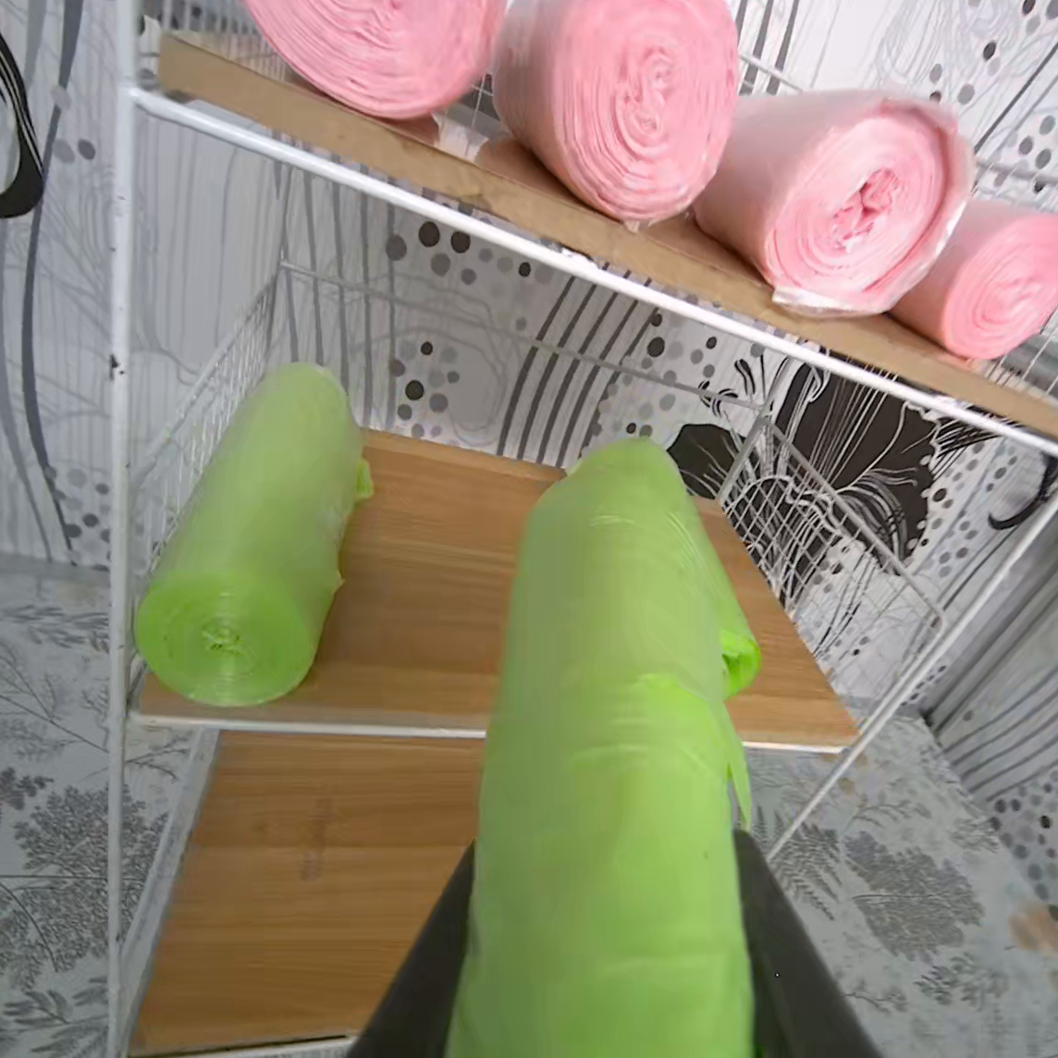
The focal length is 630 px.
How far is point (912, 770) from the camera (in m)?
0.699
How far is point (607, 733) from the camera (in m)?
0.096
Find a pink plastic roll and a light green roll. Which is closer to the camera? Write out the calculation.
Pink plastic roll: at (382, 23), depth ~ 12.1 cm
Light green roll: at (228, 624), depth ~ 18.2 cm
Comparison: 12.1 < 18.2
Closer: pink plastic roll
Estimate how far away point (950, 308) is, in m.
0.214
